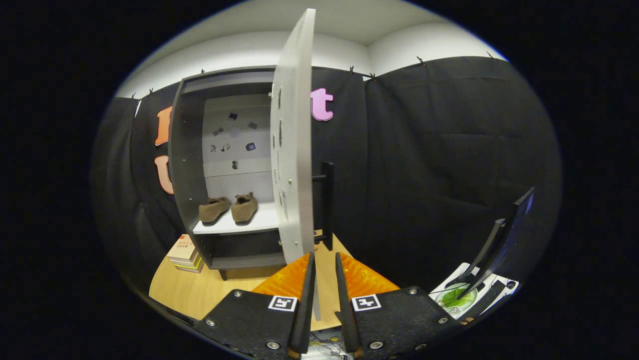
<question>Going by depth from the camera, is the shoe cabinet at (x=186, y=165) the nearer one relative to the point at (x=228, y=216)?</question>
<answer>yes</answer>
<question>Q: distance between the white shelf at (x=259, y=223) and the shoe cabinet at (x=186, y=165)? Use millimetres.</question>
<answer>roughly 357 millimetres</answer>
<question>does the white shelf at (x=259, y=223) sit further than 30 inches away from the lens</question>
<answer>no</answer>
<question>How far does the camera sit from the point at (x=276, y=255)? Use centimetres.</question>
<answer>roughly 58.0 centimetres</answer>
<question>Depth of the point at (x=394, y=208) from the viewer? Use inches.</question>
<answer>roughly 37.0 inches</answer>
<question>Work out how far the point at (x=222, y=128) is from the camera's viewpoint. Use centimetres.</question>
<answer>roughly 60.2 centimetres</answer>
